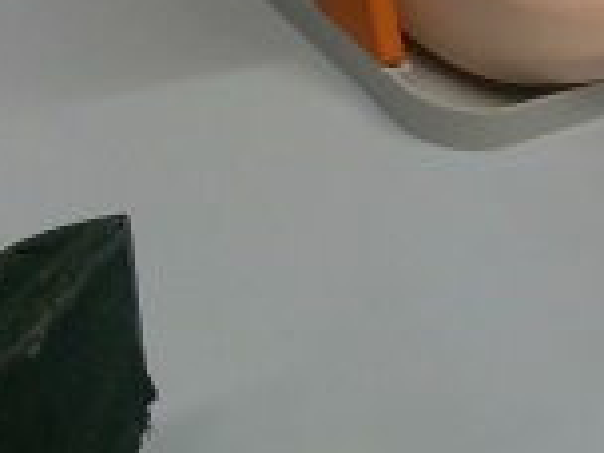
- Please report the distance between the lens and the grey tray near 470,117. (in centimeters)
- That's 22 cm.
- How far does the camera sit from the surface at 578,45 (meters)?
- Depth: 0.22 m.
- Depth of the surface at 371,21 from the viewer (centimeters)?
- Looks like 23 cm.
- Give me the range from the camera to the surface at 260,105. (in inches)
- Approximately 9 in.
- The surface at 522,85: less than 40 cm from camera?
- yep
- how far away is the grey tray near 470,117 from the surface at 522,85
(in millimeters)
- Close to 33 mm.
